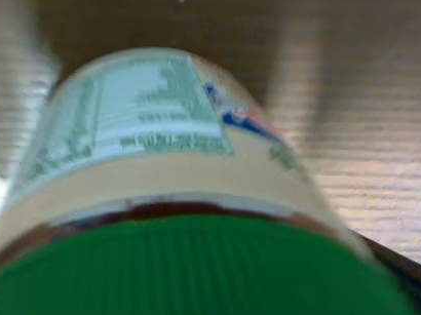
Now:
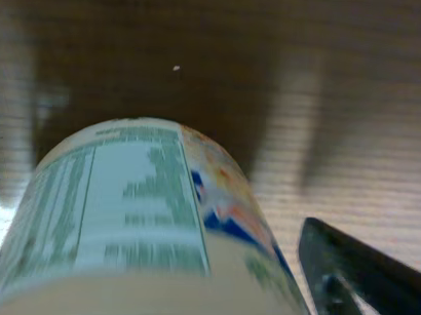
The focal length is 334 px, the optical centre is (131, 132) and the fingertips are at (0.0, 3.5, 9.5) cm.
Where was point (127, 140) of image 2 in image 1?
[136, 64]
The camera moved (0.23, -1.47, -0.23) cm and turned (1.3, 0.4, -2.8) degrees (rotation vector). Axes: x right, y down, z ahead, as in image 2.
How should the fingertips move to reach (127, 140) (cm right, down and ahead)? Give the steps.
Match in image 1: (136, 64)
Lens distortion: small
Corrected for the turn = (136, 64) rotated by (-1.3, -0.4, 2.8) degrees = (137, 72)
Parallax in y = 72 - 140 = -68 px
Pixels from centre = 72 - 132 = -60 px
Depth = (focal length * move down - pixels from centre * move ahead) / parallax = (334 * (-1.47) - (-60) * (-0.23)) / (-68) = (-490.98 - 13.8) / (-68) = -504.78 / (-68) = 7.4 cm
Right of the camera = (x - centre x) * depth / focal length = (127 - 131) * 7.4 / 334 = -0.1 cm
Down from the camera = (y - centre y) * depth / focal length = (140 - 132) * 7.4 / 334 = 0.2 cm
Offset = (right, down, depth) - fingertips = (-0.1, 0.2, 7.4) - (0.0, 3.5, 9.5) = (-0.1, -3.3, -2.1) cm
Would the fingertips close on that exact spot? no
